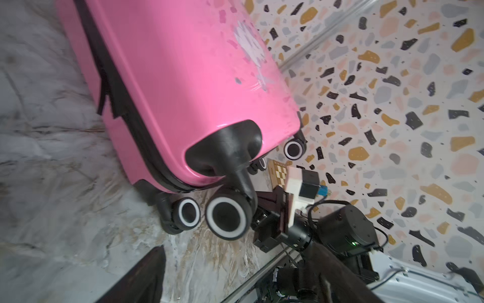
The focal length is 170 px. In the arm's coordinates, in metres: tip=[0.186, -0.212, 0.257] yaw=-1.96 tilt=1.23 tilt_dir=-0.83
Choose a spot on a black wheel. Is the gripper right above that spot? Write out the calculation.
Black wheel: at (227, 201)
Spot straight below the gripper: (101, 263)
Error right in the image ≈ 0.052 m
Error up in the image ≈ 0.054 m
Image right, in the arm's axes = (cos(yaw), sin(yaw)) = (cos(-1.96), sin(-1.96)) = (-0.379, -0.925)
Image up, in the arm's axes = (-sin(yaw), cos(yaw)) = (0.925, -0.379)
Move = error right · image right + error up · image up = 0.052 · (-0.379, -0.925) + 0.054 · (0.925, -0.379) = (0.030, -0.069) m
New position = tip + move = (0.186, -0.212) + (0.030, -0.069) = (0.216, -0.281) m
Length of the move = √(0.030² + (-0.069)²) = 0.075 m
Lined up (within 0.02 m)? 0.075 ≥ 0.02, so no
